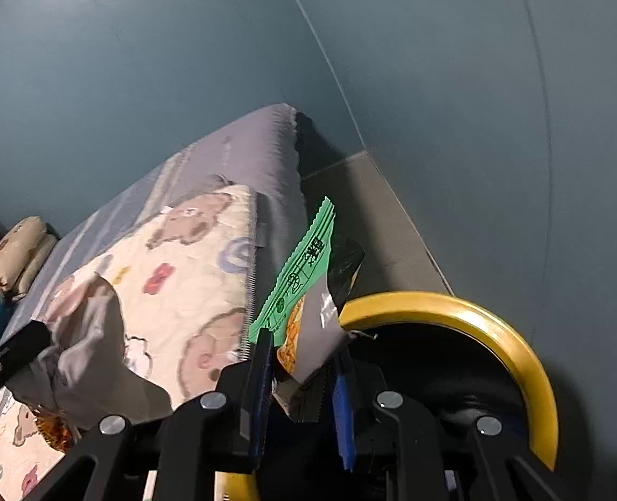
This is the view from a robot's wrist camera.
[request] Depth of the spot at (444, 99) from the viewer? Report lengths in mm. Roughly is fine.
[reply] approximately 399 millimeters
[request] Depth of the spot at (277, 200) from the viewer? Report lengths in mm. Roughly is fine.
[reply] approximately 780 millimeters
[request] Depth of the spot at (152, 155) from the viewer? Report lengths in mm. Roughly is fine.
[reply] approximately 1664 millimeters
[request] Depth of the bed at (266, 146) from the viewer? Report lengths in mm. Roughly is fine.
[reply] approximately 1063 millimeters
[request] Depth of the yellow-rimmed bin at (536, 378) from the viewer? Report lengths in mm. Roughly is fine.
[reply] approximately 190 millimeters
